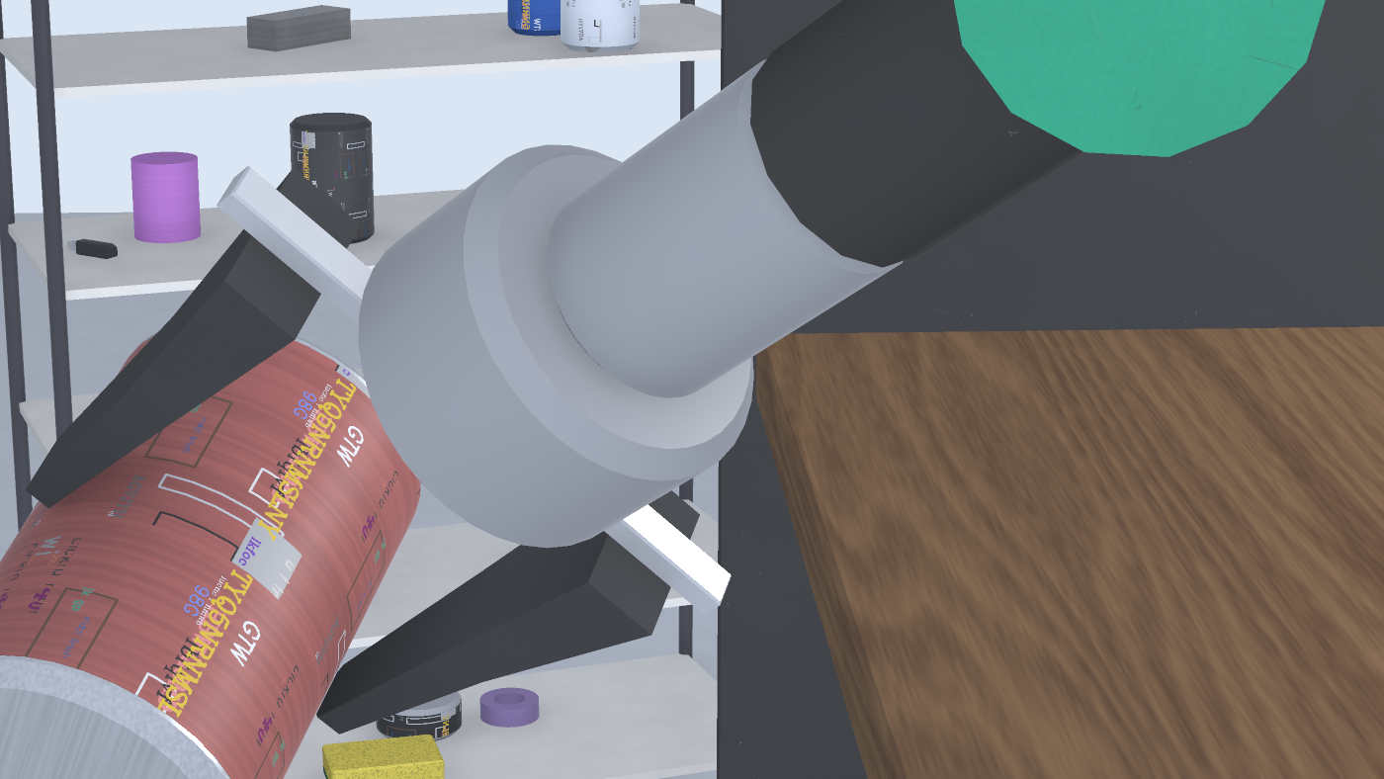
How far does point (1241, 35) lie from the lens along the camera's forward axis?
415 mm

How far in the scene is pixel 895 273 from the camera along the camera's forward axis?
125.3 centimetres

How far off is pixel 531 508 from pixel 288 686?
101 mm

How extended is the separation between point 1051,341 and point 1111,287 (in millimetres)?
88

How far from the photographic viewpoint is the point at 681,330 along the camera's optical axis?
50.0 cm

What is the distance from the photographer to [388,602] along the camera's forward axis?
2747mm

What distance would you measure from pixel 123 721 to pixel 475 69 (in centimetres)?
201.8

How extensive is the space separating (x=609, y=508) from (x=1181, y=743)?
29.9cm

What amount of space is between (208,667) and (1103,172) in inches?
28.88

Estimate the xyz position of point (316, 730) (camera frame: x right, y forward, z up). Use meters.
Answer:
(-0.374, 2.897, -0.339)

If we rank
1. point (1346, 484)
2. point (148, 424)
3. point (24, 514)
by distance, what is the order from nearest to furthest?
point (148, 424) → point (1346, 484) → point (24, 514)

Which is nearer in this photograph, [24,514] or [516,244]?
[516,244]

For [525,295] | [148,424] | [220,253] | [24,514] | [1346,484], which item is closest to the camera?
[525,295]

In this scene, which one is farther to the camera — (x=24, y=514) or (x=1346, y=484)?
(x=24, y=514)

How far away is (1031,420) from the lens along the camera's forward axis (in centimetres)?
107.4

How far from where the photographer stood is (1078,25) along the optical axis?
42.0cm

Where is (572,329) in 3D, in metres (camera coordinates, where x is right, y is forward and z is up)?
(-0.021, 0.510, 0.010)

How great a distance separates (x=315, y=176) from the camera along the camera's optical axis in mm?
2624

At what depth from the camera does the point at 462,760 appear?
2824 mm

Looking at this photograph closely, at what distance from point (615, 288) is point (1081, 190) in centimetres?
77.2

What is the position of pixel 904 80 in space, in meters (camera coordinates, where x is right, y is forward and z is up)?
(0.033, 0.453, 0.048)

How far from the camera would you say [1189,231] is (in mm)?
1256
